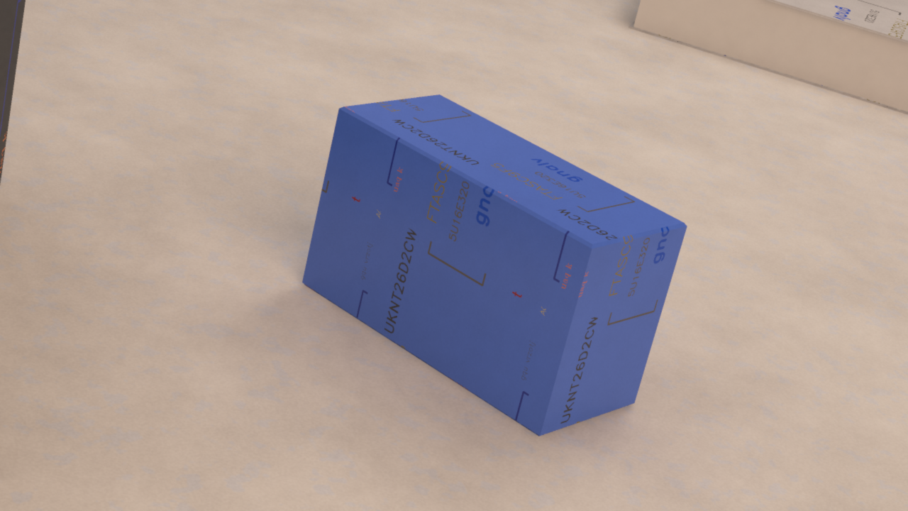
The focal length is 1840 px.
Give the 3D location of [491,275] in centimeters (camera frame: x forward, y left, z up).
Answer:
(47.5, -1.0, -0.5)

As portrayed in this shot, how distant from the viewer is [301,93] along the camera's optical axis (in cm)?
67.5

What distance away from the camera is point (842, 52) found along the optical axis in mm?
836

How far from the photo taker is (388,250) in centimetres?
49.9

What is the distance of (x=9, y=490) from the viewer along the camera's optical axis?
1.302ft

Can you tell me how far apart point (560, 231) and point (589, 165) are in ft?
0.72

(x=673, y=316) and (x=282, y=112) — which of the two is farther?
(x=282, y=112)

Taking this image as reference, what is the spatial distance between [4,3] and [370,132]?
10.2 centimetres

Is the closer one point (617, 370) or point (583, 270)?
point (583, 270)

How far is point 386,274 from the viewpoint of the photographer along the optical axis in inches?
19.72

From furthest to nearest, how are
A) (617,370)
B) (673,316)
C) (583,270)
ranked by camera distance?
1. (673,316)
2. (617,370)
3. (583,270)

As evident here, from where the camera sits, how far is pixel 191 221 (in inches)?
21.56

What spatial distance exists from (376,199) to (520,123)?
0.21 metres

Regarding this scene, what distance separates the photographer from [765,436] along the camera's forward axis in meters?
0.50

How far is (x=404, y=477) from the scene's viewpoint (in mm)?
439

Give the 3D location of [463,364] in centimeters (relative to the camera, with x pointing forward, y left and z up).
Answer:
(48.6, -0.3, -2.9)

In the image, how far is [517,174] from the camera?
485mm

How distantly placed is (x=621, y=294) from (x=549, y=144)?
22.0cm

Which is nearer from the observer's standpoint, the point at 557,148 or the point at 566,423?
the point at 566,423

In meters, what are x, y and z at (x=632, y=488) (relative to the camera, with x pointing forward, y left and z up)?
(0.459, -0.045, -0.058)

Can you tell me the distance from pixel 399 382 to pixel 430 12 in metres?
0.36

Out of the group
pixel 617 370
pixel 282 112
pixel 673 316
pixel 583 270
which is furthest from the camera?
pixel 282 112

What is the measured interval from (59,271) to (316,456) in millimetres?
104
